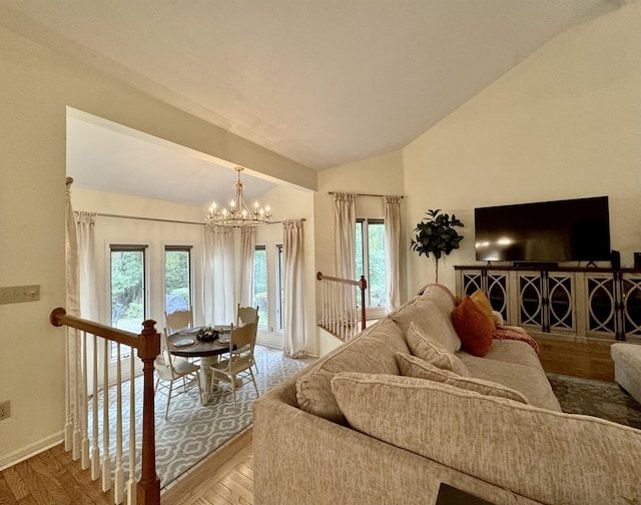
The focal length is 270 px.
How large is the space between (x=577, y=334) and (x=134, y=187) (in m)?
6.23

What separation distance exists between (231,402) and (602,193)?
5.35 metres

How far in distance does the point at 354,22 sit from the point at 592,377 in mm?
3900

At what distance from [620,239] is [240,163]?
4817 mm

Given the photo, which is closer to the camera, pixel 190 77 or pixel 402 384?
pixel 402 384

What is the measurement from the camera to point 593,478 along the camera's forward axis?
0.57 m

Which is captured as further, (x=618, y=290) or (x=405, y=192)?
(x=405, y=192)

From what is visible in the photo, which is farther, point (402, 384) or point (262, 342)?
point (262, 342)

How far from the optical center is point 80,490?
1522 millimetres

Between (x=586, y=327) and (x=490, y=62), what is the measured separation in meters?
3.53

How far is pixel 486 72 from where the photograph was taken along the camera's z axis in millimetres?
3680

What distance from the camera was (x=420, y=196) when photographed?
16.0ft

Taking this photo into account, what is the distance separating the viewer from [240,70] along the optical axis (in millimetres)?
2252

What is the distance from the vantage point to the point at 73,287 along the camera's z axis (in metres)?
2.26

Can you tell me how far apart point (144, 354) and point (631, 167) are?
5355 mm

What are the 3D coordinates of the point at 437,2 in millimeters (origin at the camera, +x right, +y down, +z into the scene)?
(960, -2056, 2236)

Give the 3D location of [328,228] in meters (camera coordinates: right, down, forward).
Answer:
(0.13, -0.40, 4.60)

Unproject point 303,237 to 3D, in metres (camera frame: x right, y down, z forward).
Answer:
(-0.28, -0.25, 4.64)

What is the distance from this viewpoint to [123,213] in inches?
157

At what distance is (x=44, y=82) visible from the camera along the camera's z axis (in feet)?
6.05

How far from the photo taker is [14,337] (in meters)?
1.72

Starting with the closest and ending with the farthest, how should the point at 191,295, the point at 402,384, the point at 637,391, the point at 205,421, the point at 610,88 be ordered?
1. the point at 402,384
2. the point at 637,391
3. the point at 205,421
4. the point at 610,88
5. the point at 191,295

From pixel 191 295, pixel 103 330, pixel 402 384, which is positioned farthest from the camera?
pixel 191 295
